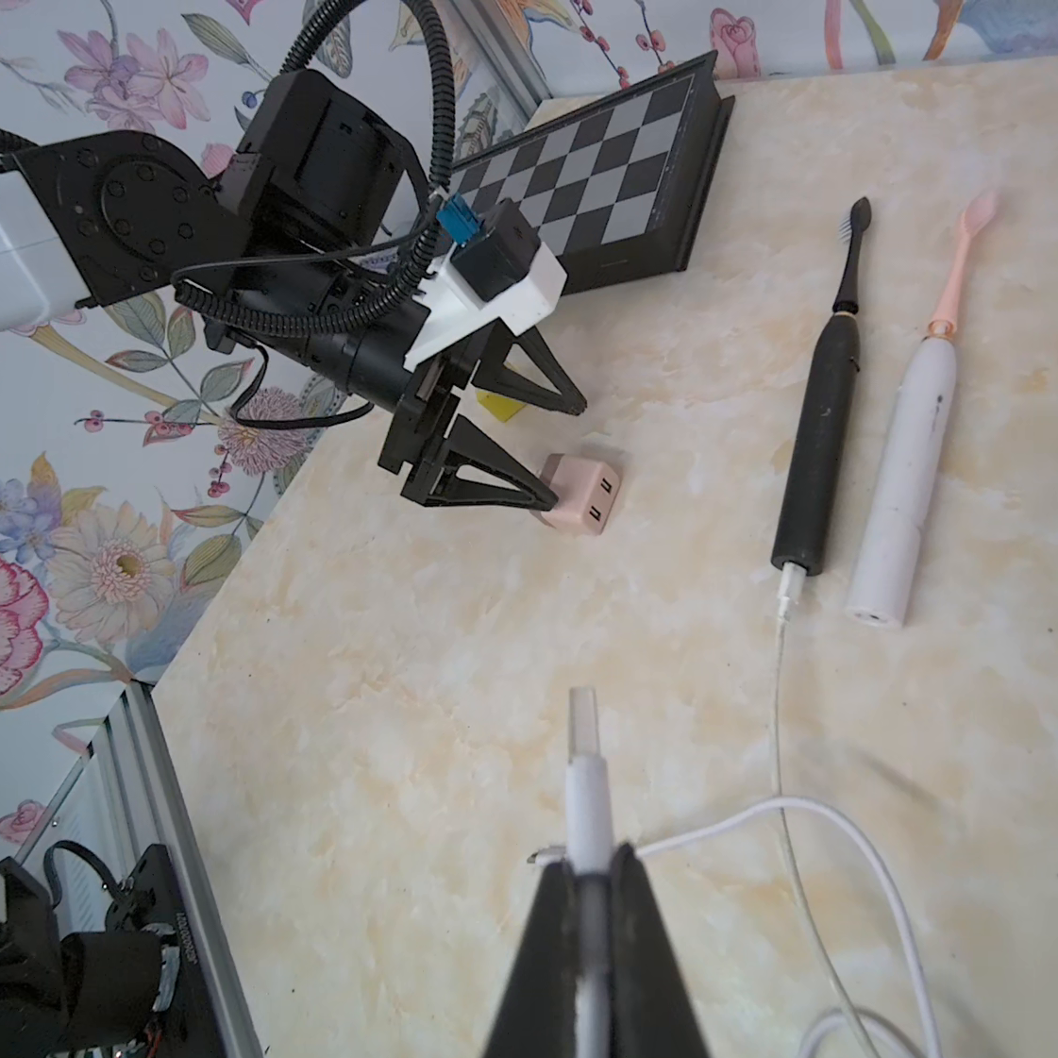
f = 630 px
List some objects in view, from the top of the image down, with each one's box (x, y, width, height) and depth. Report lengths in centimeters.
- black checkered box: [452, 54, 281, 239]; 46.9 cm
- white pink electric toothbrush: [846, 190, 153, 438]; 27.7 cm
- black electric toothbrush: [771, 197, 101, 380]; 30.8 cm

